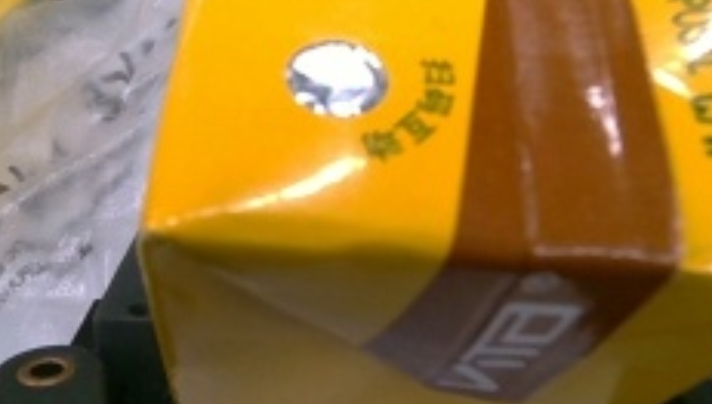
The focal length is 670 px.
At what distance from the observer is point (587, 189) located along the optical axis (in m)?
0.046

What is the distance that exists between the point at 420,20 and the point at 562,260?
0.020 m

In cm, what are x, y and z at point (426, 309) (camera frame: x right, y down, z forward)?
(0.5, 0.8, 4.8)

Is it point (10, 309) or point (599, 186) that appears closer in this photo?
point (599, 186)

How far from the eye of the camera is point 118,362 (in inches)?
3.00

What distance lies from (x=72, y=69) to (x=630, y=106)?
0.544 feet

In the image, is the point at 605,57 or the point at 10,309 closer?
the point at 605,57

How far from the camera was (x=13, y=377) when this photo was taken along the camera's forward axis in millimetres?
67

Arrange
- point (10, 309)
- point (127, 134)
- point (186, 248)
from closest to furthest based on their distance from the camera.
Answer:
point (186, 248)
point (10, 309)
point (127, 134)

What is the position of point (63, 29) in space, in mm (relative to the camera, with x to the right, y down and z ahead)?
(-82, -48, 181)

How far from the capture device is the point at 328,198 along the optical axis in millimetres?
43

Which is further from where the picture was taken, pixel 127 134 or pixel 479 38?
pixel 127 134

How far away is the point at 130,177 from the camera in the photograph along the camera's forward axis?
17.4 cm

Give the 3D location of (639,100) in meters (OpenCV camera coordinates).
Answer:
(0.020, -0.007, 0.050)

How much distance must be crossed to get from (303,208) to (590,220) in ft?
0.061

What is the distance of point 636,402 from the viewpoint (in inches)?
2.50

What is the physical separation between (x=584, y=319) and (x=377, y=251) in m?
0.017

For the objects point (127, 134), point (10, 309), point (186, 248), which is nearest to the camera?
point (186, 248)

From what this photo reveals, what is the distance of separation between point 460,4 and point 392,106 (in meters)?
0.011

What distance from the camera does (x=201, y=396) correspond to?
63mm

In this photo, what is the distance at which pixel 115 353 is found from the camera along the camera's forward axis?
7.6 centimetres

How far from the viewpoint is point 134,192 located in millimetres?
172

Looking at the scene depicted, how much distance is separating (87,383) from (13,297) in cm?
9.8
